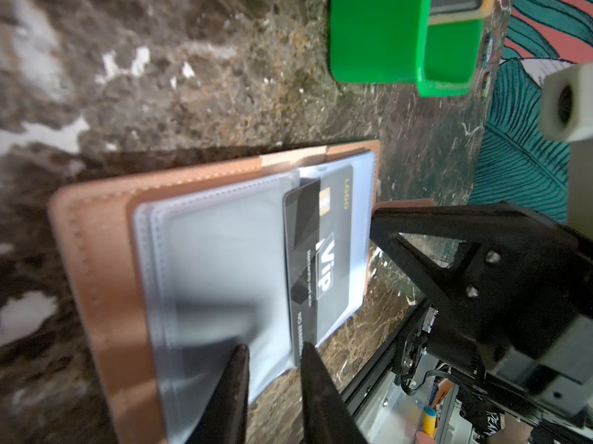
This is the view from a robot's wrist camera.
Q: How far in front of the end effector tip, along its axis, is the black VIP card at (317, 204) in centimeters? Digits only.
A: 4.0
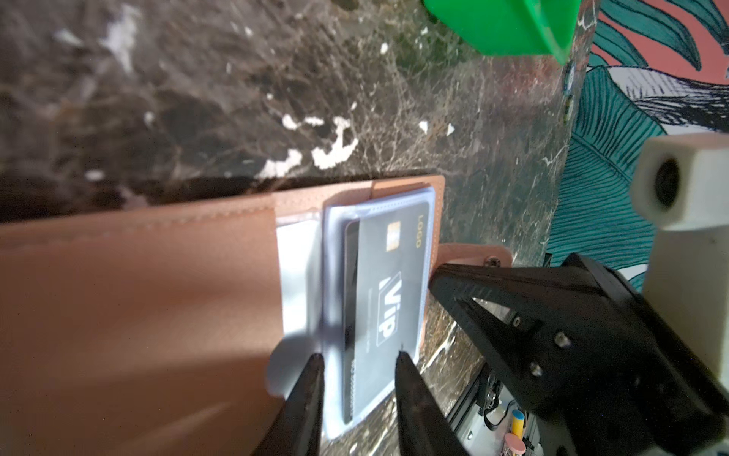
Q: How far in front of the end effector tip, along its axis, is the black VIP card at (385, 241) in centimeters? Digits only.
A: 2.8
